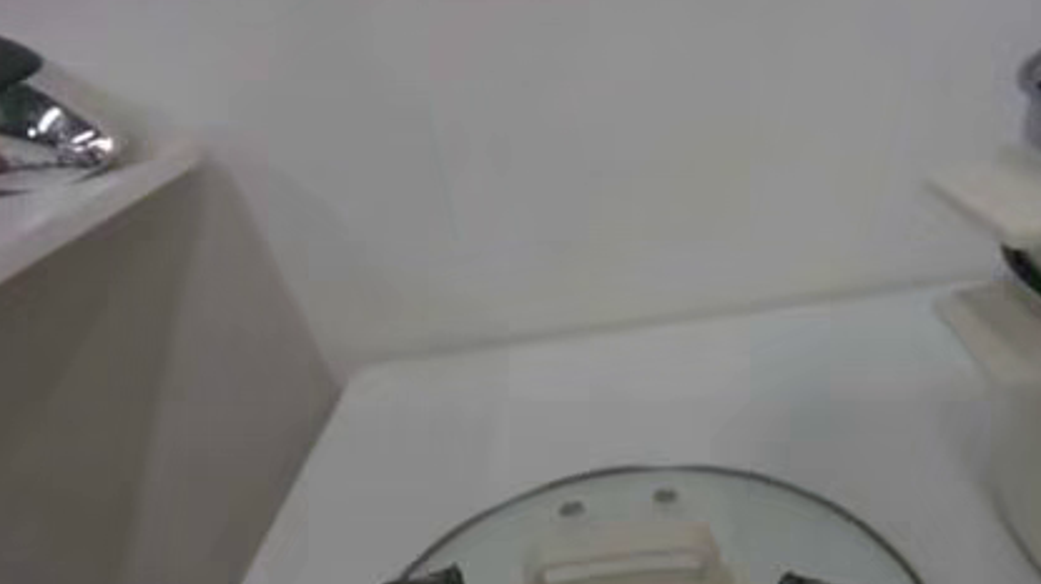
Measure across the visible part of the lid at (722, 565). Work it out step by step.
True size: about 26.3 cm
Endpoints: (417, 560), (911, 569)
Size in the image = sqrt((911 - 417)^2 + (569 - 560)^2) = 494 px
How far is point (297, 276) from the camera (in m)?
0.68
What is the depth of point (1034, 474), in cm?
37.5
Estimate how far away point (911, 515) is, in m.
0.44
